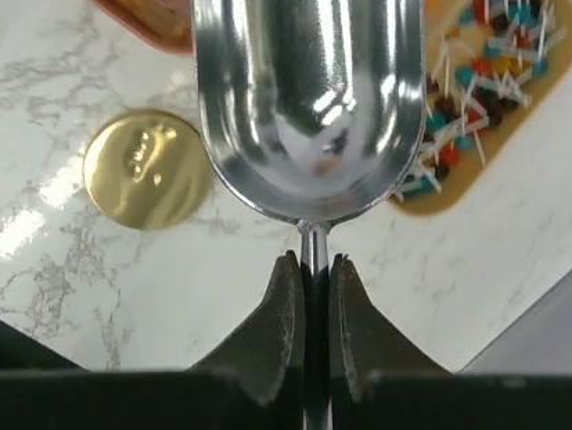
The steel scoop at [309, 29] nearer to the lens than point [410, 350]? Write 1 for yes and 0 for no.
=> 0
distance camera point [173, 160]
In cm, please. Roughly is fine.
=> Looks like 37 cm.
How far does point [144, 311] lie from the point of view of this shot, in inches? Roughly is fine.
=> About 17 in from the camera.
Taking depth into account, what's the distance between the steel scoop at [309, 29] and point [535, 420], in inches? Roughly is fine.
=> 4 in
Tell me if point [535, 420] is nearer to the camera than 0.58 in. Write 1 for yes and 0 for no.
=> 0
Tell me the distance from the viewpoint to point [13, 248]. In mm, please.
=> It's about 384 mm away.
